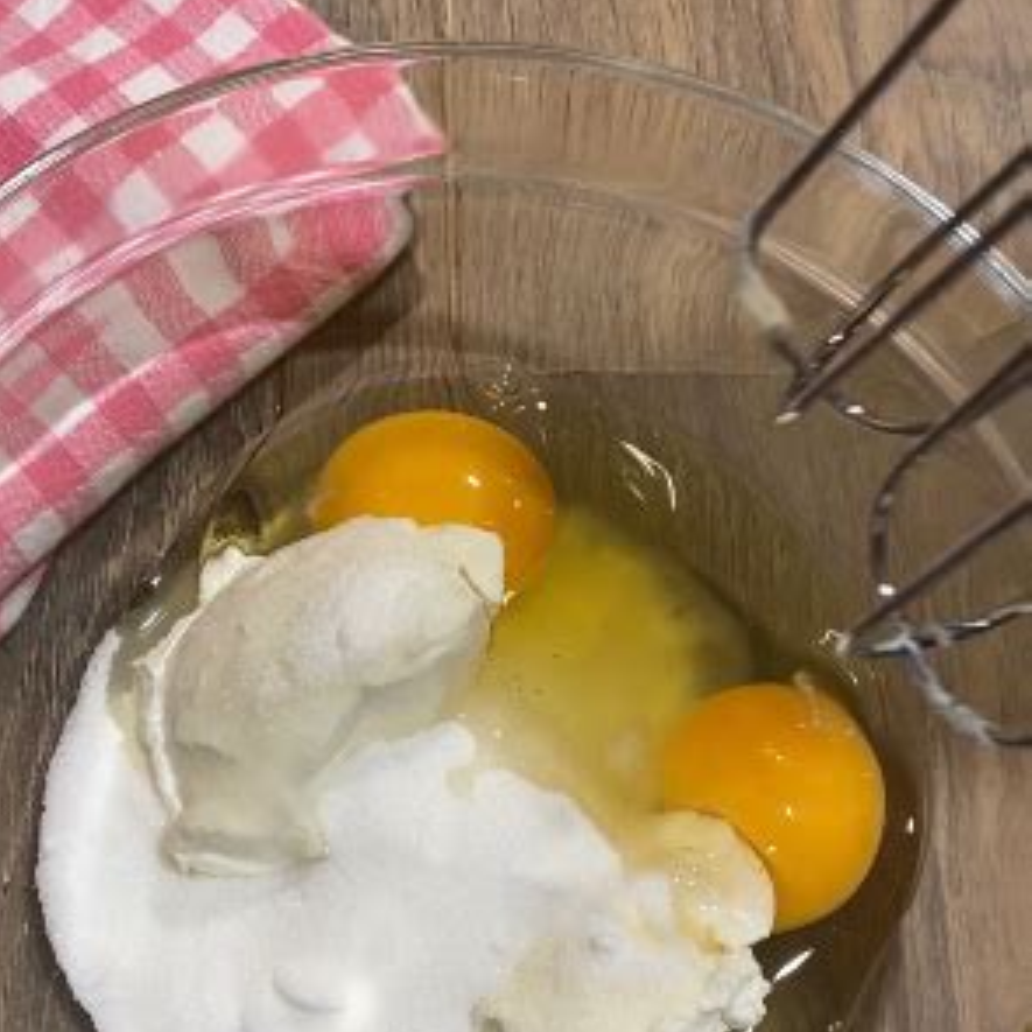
### depth from camera for the egg yolk located at (785, 788)
Roughly is fine.
About 492 millimeters.

### Find the distance between pixel (372, 1030) and the camera. Roughly is fine.
About 483 millimeters.

### Report the depth value at the white powder in bowl located at (313, 960). Roughly is fine.
About 486 millimeters.

### Find the real distance, not the image one, between the white powder in bowl located at (313, 960) and the egg yolk located at (785, 788). Roughly is fine.
About 84 millimeters.

### At what distance from the camera does pixel (40, 613) appear? Roughly is fine.
About 516 millimeters.

### Estimate the real-world distance between pixel (288, 690) and pixel (40, 613). Roughly is fine.
About 59 millimeters.

### Find the depth of pixel (288, 690). Roughly is fine.
About 481 millimeters.

### What's the z-distance of pixel (753, 631) from the camera? Roughly is fine.
About 520 millimeters.

